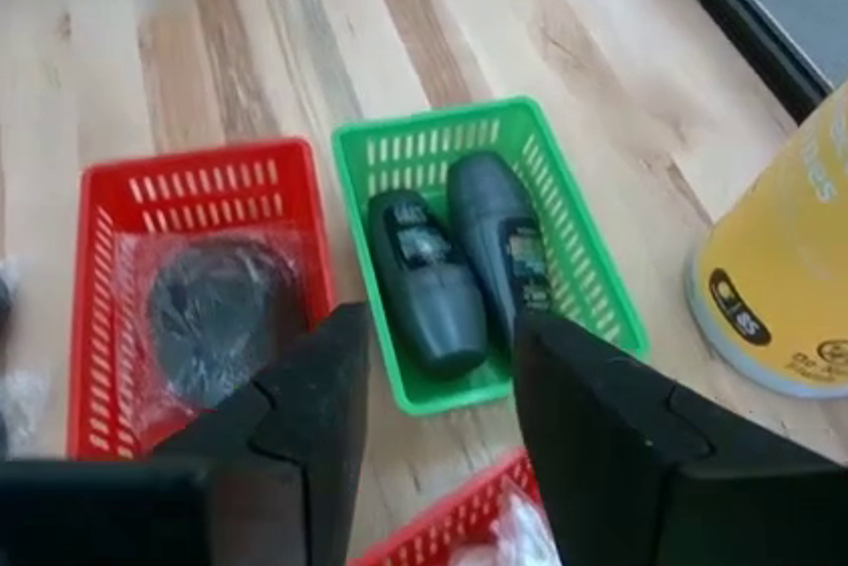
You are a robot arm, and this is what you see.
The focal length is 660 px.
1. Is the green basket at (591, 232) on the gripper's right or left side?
From what I can see, right.
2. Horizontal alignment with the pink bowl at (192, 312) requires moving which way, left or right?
This image doesn't seem to have a pink bowl in it.
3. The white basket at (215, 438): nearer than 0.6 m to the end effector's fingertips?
No white basket in view, so I can't say.
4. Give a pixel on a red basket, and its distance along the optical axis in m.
(117, 194), 0.332 m
